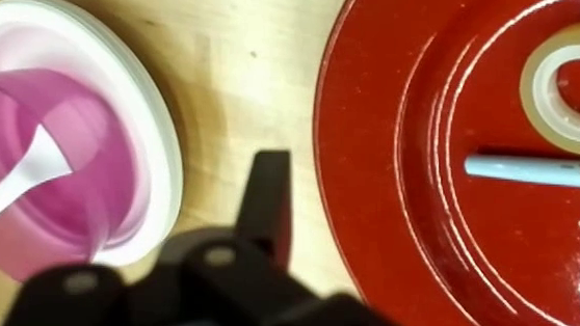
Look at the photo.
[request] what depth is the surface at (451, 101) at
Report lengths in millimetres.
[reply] 297 millimetres
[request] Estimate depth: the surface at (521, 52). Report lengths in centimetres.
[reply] 27.3 centimetres
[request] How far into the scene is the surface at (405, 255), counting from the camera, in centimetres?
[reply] 33.0 centimetres
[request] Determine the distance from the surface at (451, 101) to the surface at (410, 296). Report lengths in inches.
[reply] 3.6 inches
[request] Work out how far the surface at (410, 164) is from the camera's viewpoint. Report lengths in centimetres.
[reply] 31.3 centimetres
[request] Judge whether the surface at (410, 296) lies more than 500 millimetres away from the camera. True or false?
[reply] False
